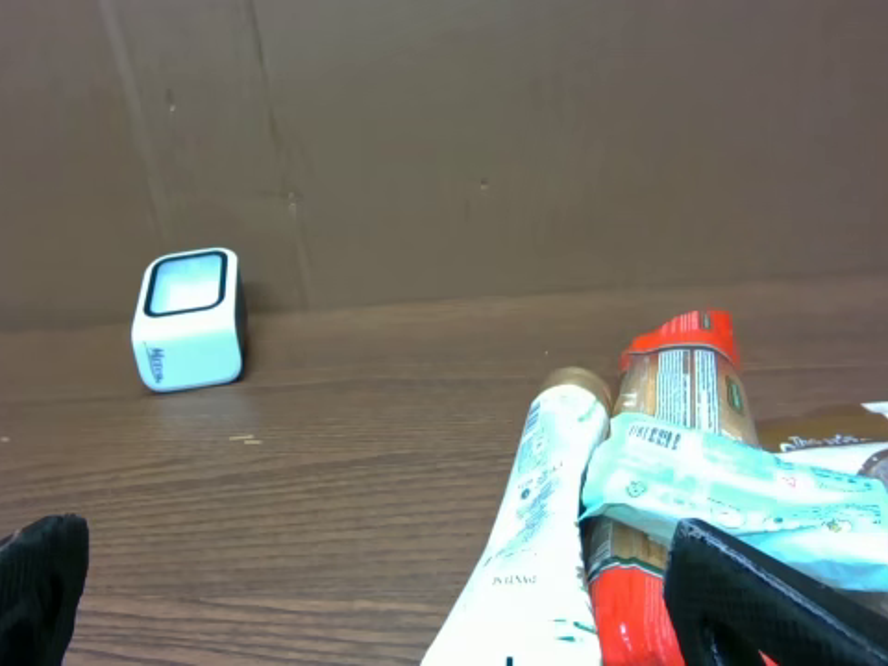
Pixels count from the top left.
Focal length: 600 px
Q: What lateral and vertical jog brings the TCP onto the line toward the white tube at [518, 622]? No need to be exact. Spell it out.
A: fifty-nine millimetres to the right / one hundred thirty-seven millimetres down
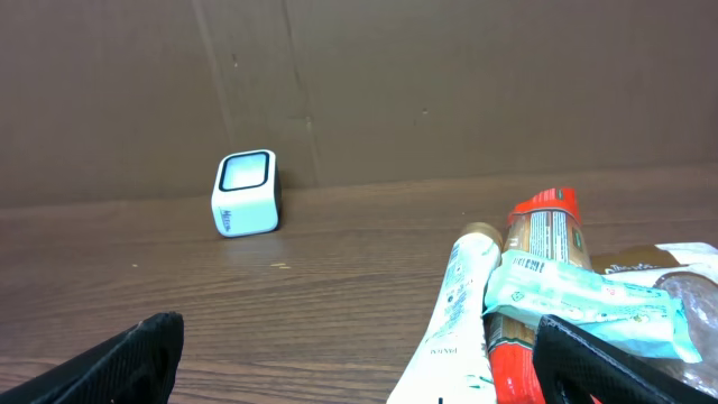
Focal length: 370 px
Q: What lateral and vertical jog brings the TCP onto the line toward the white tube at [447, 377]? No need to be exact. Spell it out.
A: sixty millimetres to the right / one hundred thirty-six millimetres down
